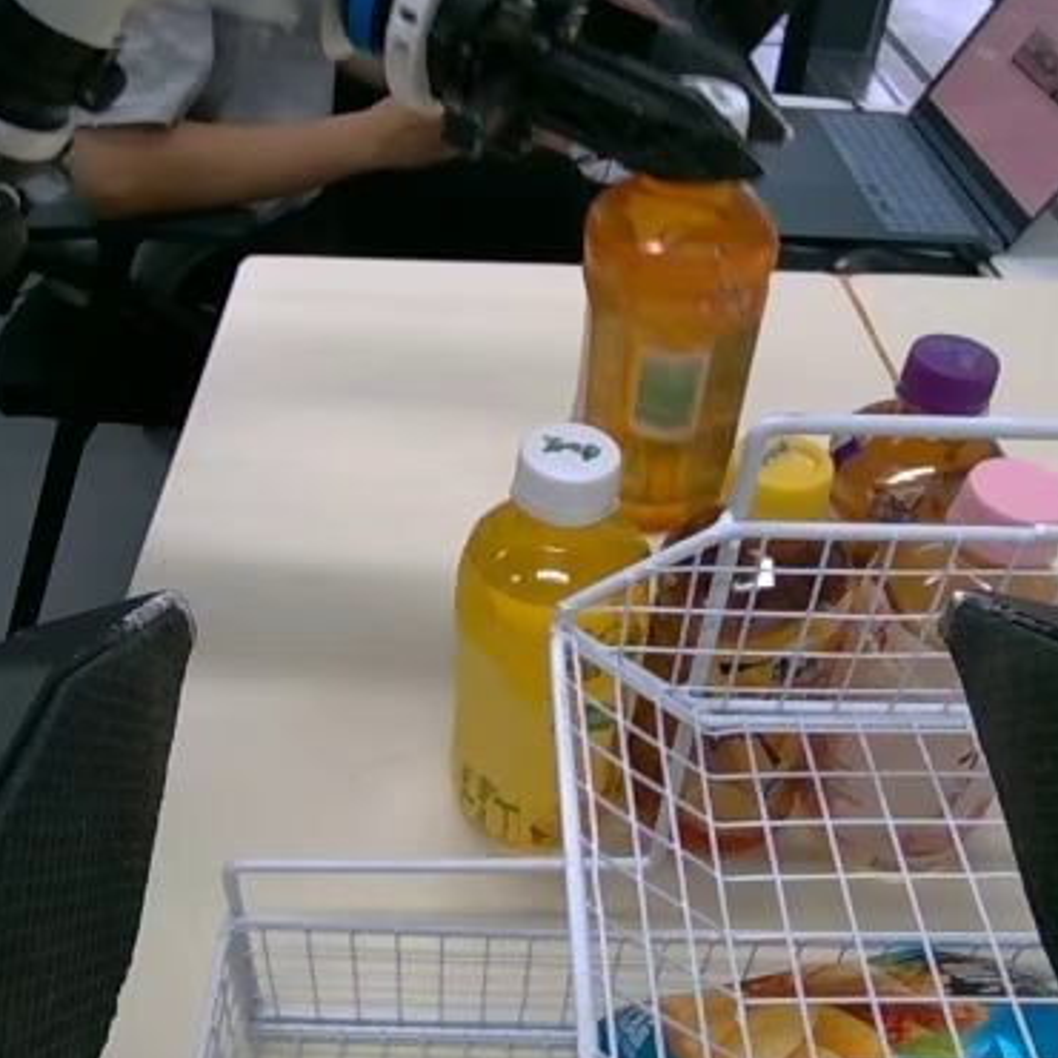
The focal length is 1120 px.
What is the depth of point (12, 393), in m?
1.115
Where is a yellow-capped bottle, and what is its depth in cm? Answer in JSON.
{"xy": [559, 533], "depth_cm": 31.4}
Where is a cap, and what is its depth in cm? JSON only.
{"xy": [947, 376], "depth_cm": 35.0}
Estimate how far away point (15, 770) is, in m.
0.067
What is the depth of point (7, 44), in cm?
35.2
